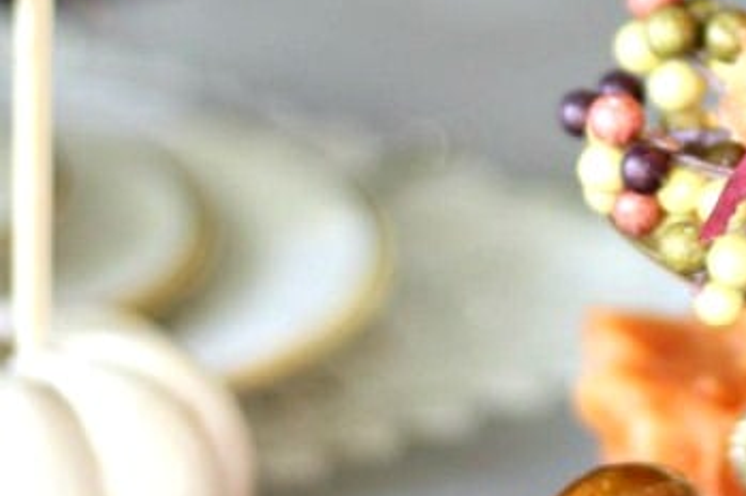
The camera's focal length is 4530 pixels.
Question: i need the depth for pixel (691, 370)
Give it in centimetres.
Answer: 83 cm

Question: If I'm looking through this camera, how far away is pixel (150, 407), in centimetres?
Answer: 82 cm

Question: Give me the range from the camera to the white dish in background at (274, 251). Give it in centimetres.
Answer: 102 cm

